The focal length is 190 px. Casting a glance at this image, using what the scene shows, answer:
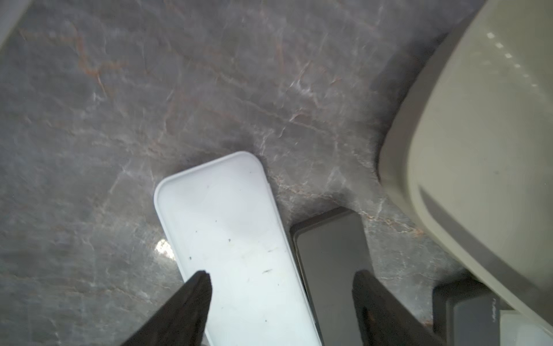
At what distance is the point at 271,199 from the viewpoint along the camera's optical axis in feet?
0.554

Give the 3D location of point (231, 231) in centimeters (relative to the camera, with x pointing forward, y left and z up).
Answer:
(16.5, 4.0, -4.8)

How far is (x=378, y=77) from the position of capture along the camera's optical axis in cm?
21.4

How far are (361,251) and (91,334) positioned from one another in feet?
0.841

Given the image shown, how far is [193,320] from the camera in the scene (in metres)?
0.083

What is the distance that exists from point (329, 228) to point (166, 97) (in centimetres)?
18.7

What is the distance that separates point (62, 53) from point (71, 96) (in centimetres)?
3.3

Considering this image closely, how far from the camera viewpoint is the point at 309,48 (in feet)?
0.650

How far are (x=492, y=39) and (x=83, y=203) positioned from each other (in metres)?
0.467

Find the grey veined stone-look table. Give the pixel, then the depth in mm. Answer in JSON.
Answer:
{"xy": [209, 89], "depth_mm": 182}

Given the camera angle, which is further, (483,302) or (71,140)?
(483,302)

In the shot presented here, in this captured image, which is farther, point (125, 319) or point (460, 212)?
point (460, 212)

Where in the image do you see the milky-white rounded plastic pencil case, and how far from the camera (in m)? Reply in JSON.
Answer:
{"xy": [233, 233], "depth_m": 0.165}

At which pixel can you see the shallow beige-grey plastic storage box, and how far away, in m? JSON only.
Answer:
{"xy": [479, 150], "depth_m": 0.243}

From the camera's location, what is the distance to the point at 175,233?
0.157m

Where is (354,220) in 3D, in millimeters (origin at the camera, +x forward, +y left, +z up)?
(187, -73, -45)

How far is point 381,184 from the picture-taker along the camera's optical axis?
21.8cm

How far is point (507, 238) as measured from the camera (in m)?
0.259

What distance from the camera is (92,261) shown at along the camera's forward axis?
17.0cm
